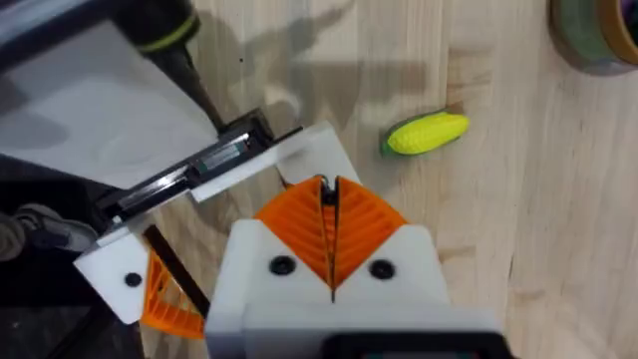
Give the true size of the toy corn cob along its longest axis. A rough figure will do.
Estimated 0.09m.
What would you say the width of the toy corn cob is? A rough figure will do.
My estimate is 0.04m.
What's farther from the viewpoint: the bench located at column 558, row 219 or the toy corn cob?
I'd go with the bench.
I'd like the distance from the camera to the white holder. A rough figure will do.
I'd say 0.21m.
